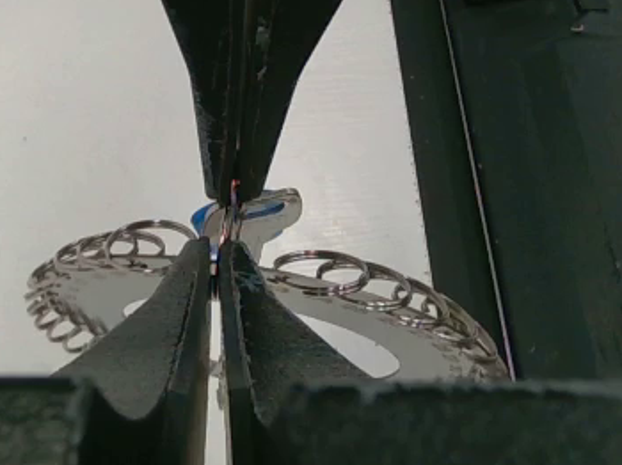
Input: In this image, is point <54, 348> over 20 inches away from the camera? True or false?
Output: False.
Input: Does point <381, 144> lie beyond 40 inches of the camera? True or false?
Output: False.
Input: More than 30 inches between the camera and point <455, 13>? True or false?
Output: False.
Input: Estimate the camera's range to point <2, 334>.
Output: It's 16.2 inches away.
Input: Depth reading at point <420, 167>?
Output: Its depth is about 17.5 inches.
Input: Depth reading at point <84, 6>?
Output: The depth is 19.7 inches.
